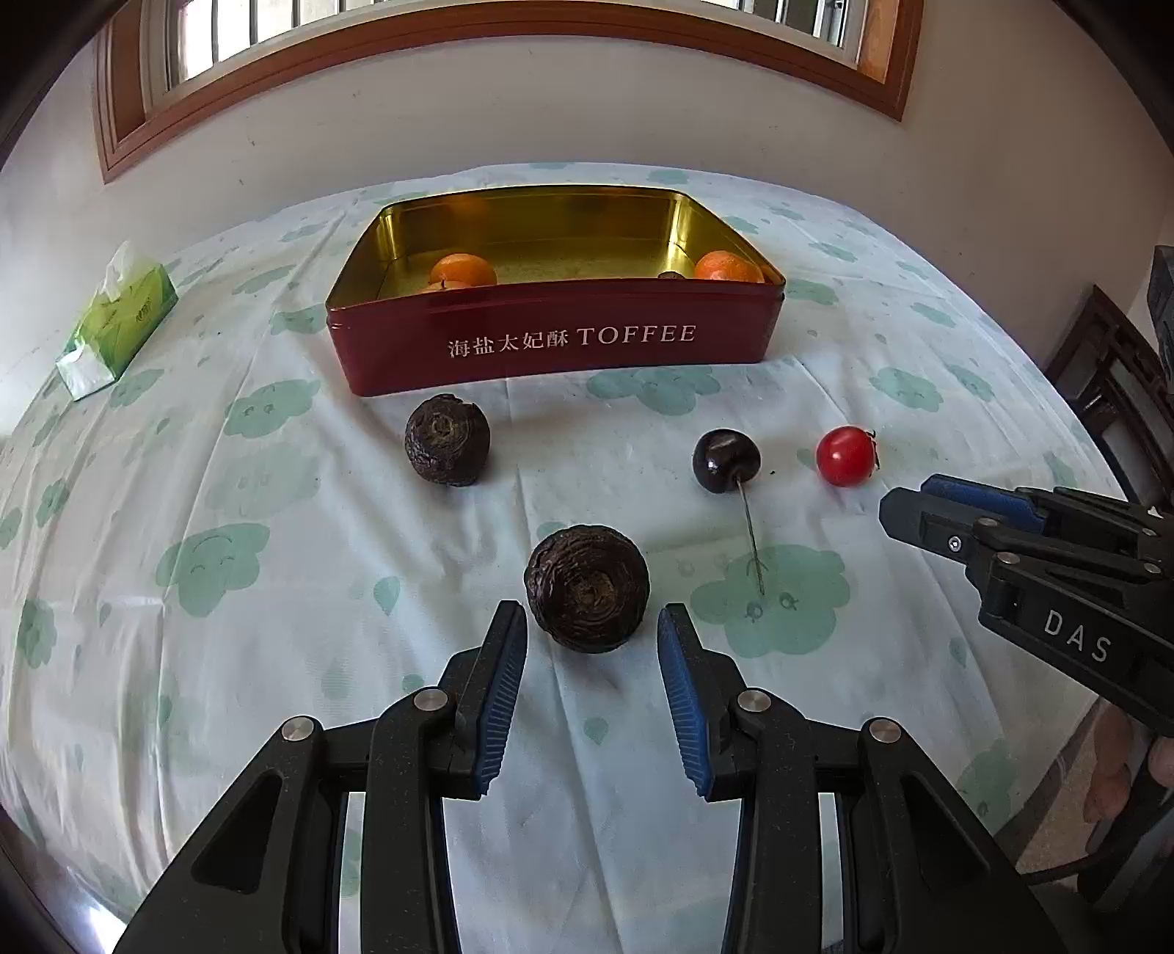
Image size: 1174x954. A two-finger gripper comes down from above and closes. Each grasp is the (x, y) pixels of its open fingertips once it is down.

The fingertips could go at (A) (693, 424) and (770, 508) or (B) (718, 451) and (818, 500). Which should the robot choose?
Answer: A

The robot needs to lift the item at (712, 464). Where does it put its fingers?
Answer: [[669, 446], [775, 495]]

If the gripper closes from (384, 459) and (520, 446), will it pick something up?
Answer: Yes

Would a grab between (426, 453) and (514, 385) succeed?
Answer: No

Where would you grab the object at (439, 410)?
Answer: [[387, 470], [516, 434]]

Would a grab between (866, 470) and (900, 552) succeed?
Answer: No

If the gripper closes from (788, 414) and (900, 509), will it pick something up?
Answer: Yes

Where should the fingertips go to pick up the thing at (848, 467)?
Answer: [[797, 461], [882, 477]]

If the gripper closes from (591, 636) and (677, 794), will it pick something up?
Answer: No

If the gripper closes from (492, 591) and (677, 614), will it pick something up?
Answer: Yes

